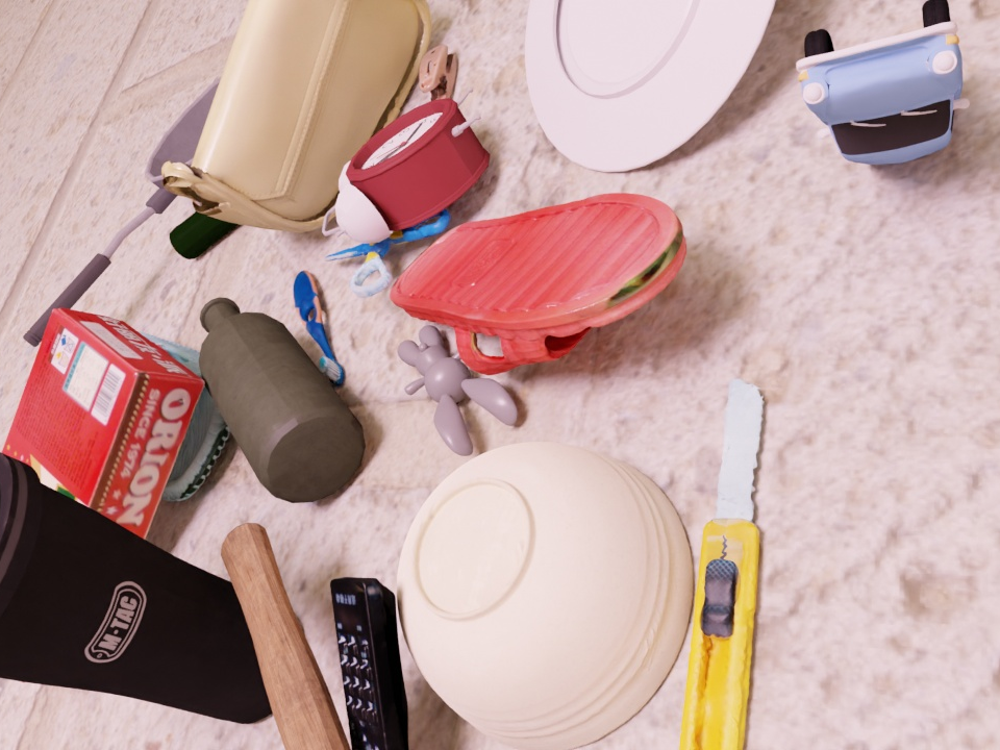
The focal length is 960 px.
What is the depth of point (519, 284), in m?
0.513
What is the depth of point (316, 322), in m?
0.694
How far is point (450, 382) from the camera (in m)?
0.560
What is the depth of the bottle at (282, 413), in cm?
65.9
